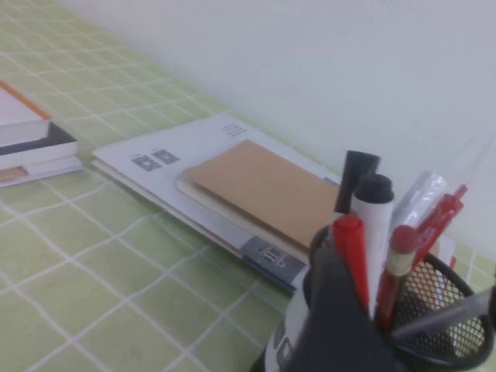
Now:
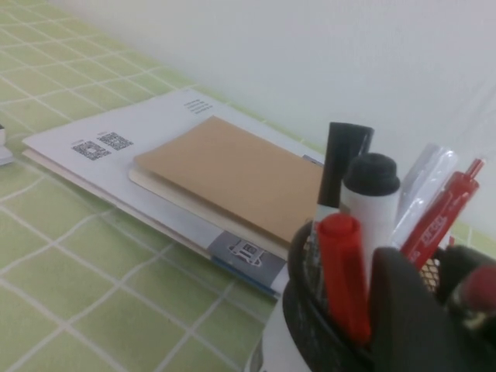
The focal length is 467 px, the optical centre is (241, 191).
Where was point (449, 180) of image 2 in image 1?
[439, 200]
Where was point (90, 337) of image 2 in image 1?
[145, 311]
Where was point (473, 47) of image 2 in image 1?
[482, 90]
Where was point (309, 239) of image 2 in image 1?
[326, 238]
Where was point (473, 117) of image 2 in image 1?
[480, 152]
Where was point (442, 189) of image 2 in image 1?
[434, 206]
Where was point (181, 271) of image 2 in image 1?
[217, 267]
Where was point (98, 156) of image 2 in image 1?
[152, 168]
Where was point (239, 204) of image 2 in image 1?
[268, 214]
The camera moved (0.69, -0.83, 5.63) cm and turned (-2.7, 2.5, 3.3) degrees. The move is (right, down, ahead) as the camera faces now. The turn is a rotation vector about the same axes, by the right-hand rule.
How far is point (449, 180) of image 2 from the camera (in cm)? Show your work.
Match in image 1: (439, 200)
Lens distortion: small
With the camera's turn undone = (439, 200) rotated by (2.7, -2.5, -3.3) degrees = (415, 167)
Parallax in x = 415 − 449 = -34 px
Pixels from centre = 415 − 241 = 174 px
Depth = (focal length × move right − pixels from centre × move ahead) / parallax = (467 × 0.69 − 174 × 5.63) / (-34) = (322.23 − 979.62) / (-34) = -657.39 / (-34) = 19.3 cm
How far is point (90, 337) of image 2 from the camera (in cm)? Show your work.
Match in image 1: (145, 311)
Lens distortion: small
With the camera's turn undone = (145, 311) rotated by (2.7, -2.5, -3.3) degrees = (131, 295)
Parallax in y = 295 − 337 = -42 px
Pixels from centre = 295 − 191 = 104 px
Depth = (focal length × move down − pixels from centre × move ahead) / parallax = (467 × (-0.83) − 104 × 5.63) / (-42) = (-387.61 − 585.52) / (-42) = -973.13 / (-42) = 23.2 cm
